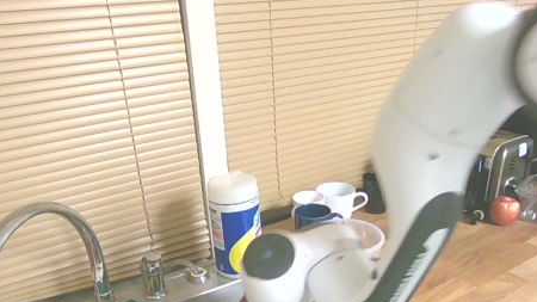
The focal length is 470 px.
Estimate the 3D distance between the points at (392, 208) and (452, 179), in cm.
6.7
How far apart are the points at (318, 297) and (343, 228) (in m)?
0.103
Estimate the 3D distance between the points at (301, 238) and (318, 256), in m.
0.032
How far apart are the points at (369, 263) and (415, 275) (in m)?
0.095
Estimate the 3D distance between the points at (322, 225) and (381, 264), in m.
0.139
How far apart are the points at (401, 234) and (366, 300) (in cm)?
10.0
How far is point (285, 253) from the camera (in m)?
0.598
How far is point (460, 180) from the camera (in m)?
0.495
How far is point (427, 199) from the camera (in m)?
0.486
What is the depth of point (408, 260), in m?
0.515
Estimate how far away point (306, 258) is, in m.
0.607
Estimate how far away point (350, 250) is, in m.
0.632
